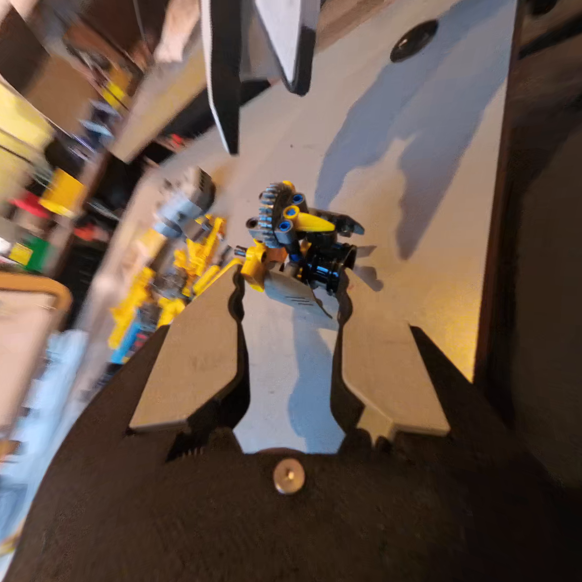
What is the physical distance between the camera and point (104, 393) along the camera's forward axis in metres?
0.069

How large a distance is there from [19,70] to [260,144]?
177.7 centimetres

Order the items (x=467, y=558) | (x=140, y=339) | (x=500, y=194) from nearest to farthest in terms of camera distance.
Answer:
1. (x=467, y=558)
2. (x=500, y=194)
3. (x=140, y=339)

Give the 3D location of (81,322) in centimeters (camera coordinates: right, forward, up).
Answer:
(-47.9, 59.7, -7.3)

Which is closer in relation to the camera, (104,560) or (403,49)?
(104,560)

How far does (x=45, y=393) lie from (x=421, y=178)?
0.762 meters

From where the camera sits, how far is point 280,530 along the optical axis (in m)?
0.043

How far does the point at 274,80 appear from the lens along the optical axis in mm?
411

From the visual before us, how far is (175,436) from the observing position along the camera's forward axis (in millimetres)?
60

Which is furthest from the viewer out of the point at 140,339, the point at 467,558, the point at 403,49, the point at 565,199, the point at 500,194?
the point at 140,339

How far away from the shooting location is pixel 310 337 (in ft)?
0.553

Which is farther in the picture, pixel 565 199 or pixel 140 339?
pixel 140 339

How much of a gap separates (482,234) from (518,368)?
0.062 meters

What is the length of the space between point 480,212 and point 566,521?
0.122m

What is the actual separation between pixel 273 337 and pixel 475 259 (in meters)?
0.130

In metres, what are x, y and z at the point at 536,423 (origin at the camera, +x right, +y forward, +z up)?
(0.089, 0.095, -0.048)

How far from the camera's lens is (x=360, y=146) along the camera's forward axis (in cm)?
20.2

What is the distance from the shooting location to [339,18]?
0.297 meters

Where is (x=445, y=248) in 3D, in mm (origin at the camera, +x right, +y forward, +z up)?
(79, 134, 22)

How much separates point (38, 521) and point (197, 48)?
0.461 metres

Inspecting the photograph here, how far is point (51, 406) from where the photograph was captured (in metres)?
0.505

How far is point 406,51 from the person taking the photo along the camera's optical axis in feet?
0.674

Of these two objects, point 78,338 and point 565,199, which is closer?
point 565,199
